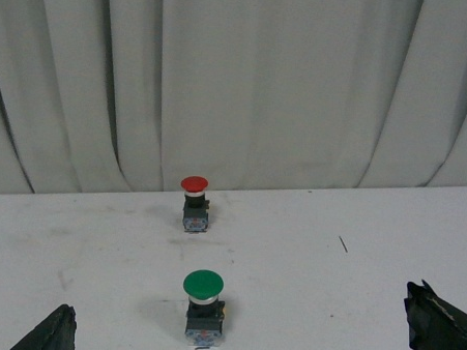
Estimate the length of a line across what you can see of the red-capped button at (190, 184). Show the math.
Physical size ≈ 3.6 cm
Opposite edges: (181, 184), (207, 184)
Size in the image = 207 - 181 = 26 px
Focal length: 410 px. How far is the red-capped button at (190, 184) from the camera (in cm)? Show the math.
Distance from the camera = focal length × physical size / size in the image = 410 × 3.6 / 26 = 56.8 cm
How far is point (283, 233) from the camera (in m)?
0.592
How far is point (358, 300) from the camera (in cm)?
47.4
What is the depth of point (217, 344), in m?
0.424
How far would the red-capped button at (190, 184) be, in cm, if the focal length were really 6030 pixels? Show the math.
Distance from the camera = focal length × physical size / size in the image = 6030 × 3.6 / 26 = 834.9 cm
